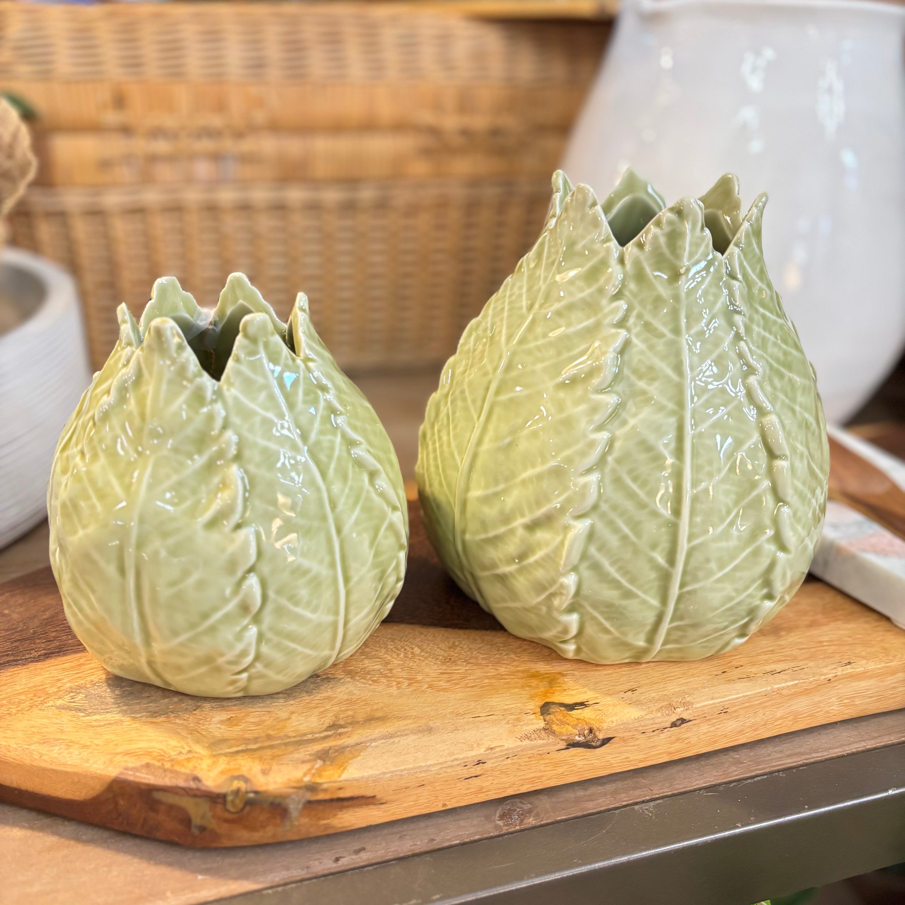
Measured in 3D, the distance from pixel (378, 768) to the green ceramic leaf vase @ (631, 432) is 16.5 cm.
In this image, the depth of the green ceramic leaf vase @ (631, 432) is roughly 51.8 cm.
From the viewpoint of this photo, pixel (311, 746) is 51.7 cm away.
